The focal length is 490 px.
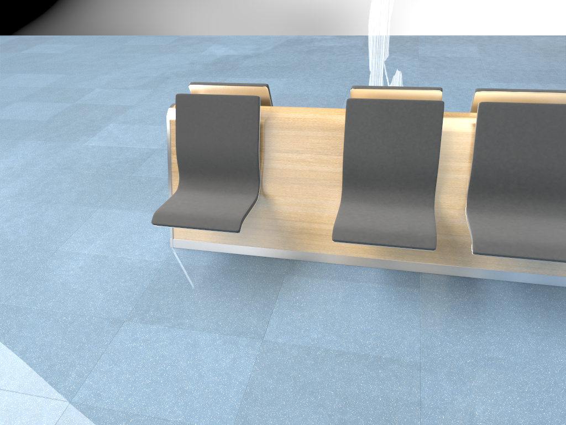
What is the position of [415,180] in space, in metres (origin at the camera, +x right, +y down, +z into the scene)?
(0.70, -0.17, 2.58)

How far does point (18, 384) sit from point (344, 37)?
6346mm

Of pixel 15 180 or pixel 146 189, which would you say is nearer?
pixel 146 189

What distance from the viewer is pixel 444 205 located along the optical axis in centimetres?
262

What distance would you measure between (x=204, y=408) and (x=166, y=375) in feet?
0.88

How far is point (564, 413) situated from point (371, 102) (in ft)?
5.35

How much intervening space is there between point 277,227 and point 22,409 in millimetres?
1530

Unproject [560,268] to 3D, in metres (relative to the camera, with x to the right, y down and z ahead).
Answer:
(1.45, 0.29, 2.56)

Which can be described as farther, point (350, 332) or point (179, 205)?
point (179, 205)

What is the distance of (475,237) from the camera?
7.53 feet

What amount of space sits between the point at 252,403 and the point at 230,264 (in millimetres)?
960

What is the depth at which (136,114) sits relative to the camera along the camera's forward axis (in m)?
5.01

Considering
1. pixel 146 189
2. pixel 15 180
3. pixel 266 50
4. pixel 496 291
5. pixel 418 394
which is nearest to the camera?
pixel 418 394

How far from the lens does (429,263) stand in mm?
2708

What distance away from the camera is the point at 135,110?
16.8 feet

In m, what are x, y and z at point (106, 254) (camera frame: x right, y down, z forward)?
(-1.09, 0.26, 3.03)

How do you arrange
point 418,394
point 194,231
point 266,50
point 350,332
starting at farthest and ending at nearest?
point 266,50 → point 194,231 → point 350,332 → point 418,394

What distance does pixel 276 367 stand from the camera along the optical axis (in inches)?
87.9

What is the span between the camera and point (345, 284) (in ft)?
8.79

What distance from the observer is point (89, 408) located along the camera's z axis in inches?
82.8

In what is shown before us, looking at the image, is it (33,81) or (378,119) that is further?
(33,81)

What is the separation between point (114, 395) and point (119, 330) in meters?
0.40

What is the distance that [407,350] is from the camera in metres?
2.28
